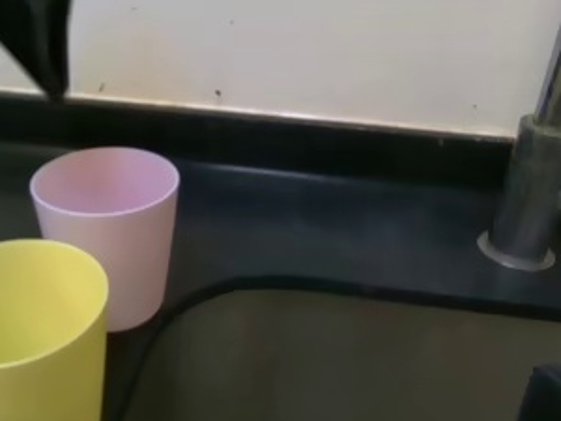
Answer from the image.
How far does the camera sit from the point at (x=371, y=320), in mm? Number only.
387
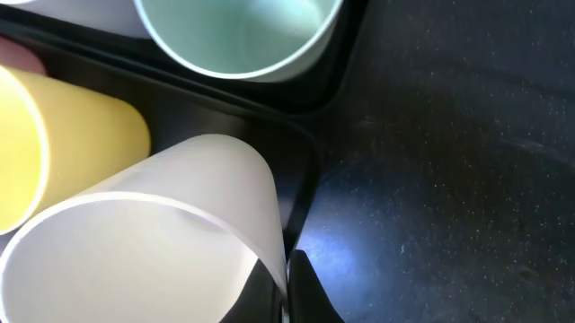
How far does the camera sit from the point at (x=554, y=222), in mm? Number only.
161
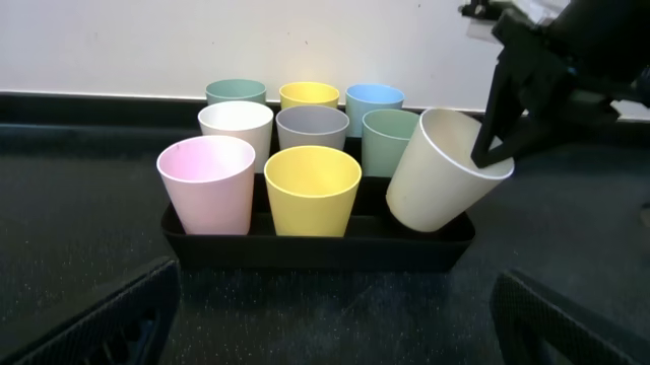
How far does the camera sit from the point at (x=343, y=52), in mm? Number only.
435
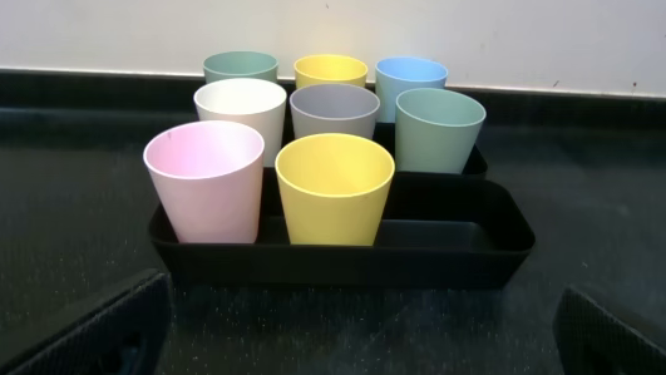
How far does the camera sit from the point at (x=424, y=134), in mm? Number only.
316
